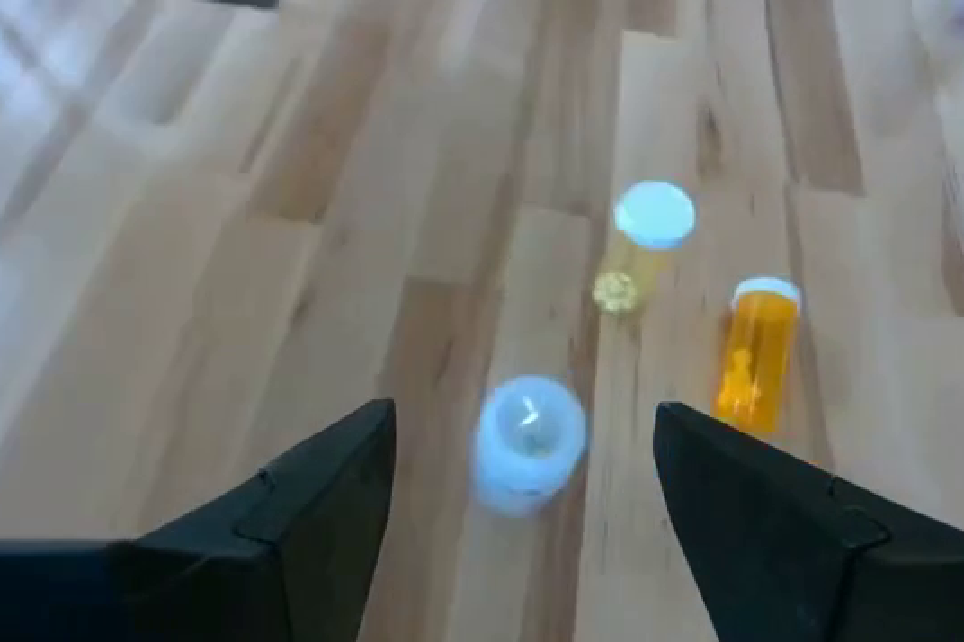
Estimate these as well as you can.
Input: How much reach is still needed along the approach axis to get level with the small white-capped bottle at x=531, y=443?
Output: Something like 54 mm.
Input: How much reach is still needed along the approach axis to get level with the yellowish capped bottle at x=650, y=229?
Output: Something like 109 mm.
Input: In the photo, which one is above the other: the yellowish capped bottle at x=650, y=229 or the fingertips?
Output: In the photo, the yellowish capped bottle at x=650, y=229 is above the fingertips.
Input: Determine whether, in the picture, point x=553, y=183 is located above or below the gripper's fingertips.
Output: Point x=553, y=183 appears above the gripper's fingertips in the picture.
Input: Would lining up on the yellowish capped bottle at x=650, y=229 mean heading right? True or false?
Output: true
